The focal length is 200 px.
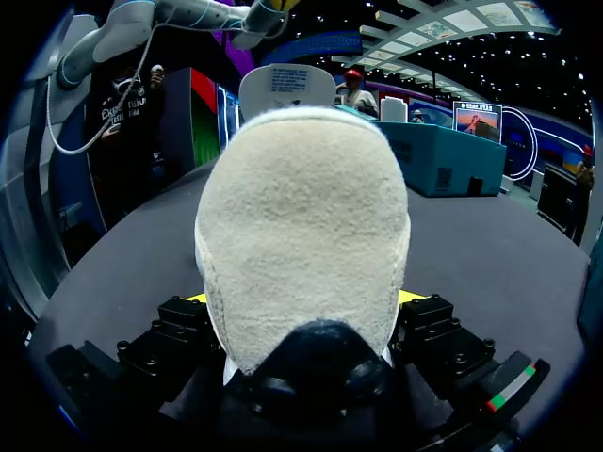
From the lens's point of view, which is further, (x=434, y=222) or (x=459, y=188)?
(x=459, y=188)

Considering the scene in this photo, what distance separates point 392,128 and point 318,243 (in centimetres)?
50.2

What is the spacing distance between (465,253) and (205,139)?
5.507 meters

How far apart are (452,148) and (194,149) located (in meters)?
5.089

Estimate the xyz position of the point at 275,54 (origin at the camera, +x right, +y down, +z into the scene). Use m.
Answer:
(-0.944, -5.125, 4.716)

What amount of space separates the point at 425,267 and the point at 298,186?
174 mm

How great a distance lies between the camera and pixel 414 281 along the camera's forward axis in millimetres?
151

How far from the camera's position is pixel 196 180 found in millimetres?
488

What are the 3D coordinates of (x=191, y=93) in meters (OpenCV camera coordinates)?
(-2.718, -2.940, 3.540)

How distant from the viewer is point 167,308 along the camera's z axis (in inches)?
2.45

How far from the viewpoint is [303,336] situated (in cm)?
4.8

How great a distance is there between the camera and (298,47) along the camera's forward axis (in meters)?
4.620

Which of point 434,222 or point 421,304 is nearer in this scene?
point 421,304

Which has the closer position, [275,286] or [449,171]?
[275,286]

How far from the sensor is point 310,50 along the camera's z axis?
473.2 centimetres

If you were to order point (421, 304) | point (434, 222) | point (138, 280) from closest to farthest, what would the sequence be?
point (421, 304), point (138, 280), point (434, 222)

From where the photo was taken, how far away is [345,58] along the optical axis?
5268 millimetres

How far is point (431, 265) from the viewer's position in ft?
0.546

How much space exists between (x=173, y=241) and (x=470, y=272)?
344 mm

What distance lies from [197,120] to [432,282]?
17.621 ft

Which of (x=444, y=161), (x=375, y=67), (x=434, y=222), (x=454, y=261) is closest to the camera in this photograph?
(x=454, y=261)

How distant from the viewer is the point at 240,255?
51 millimetres

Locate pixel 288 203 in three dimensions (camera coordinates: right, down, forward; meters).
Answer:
(-0.004, -0.003, 0.050)
